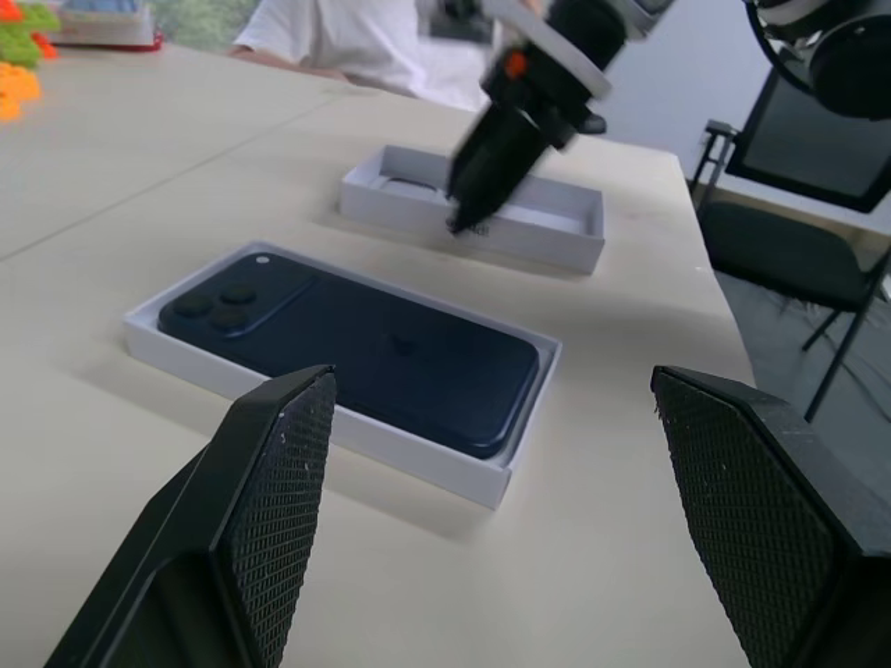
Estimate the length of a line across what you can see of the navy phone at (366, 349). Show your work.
Physical size ≈ 15.2 cm
Edge pixels: (195, 286), (521, 406)
Size in pixels = sqrt((521 - 195)^2 + (406 - 286)^2) = 347 px
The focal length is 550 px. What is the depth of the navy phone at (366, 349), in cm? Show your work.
Distance = focal length * physical size / size in pixels = 550 * 15.2 / 347 = 24.1 cm
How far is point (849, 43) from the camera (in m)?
0.286
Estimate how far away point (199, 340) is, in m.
0.219
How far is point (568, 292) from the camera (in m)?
0.339
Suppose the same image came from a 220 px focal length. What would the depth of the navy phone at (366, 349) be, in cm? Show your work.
Distance = focal length * physical size / size in pixels = 220 * 15.2 / 347 = 9.6 cm
